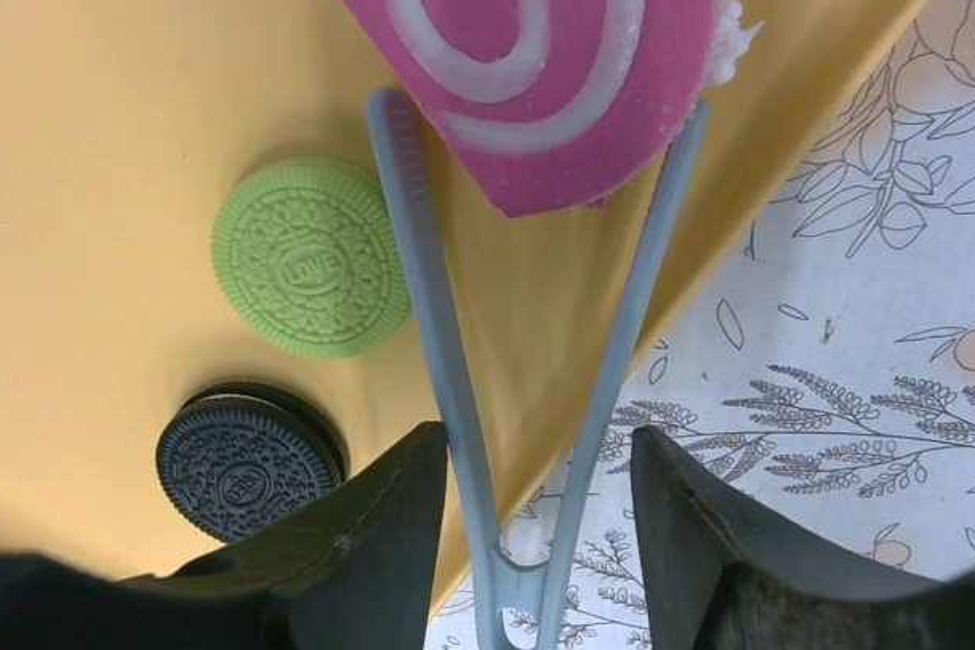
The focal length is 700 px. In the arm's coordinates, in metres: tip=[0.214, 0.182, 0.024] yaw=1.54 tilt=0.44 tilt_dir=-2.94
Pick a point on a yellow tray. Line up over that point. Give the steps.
Yellow tray: pixel (79, 90)
Going straight down, the gripper lands at: (546, 398)
Gap right in the picture ≈ -0.097 m
Gap up in the picture ≈ 0.070 m
Picture right, in the arm's axes = (cos(yaw), sin(yaw)) = (cos(1.54), sin(1.54)) = (0.031, 1.000)
Picture up, in the arm's axes = (-sin(yaw), cos(yaw)) = (-1.000, 0.031)
Move = gap right × picture right + gap up × picture up = -0.097 × (0.031, 1.000) + 0.070 × (-1.000, 0.031) = (-0.073, -0.095) m
New position = tip + move = (0.214, 0.182) + (-0.073, -0.095) = (0.141, 0.087) m
Length of the move = √((-0.073)² + (-0.095)²) = 0.120 m
Lined up before the move (within 0.02 m)? 0.120 ≥ 0.02, so no
